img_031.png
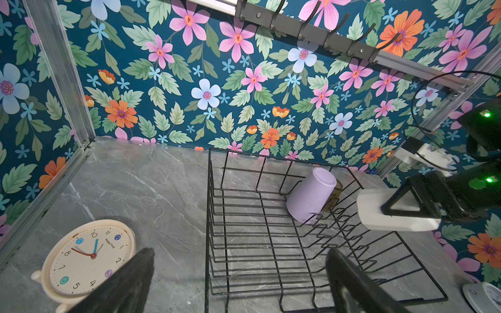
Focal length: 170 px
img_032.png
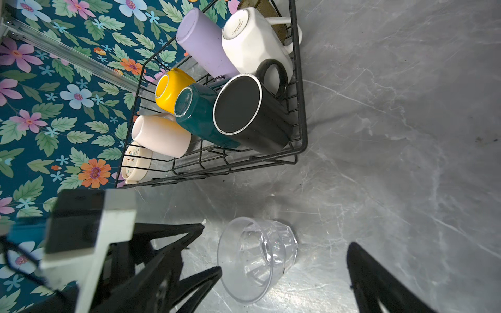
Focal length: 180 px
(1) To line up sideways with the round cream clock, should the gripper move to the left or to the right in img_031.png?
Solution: Left
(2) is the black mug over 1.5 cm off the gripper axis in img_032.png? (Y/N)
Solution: Y
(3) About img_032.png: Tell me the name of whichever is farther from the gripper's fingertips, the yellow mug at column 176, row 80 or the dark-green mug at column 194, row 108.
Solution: The yellow mug
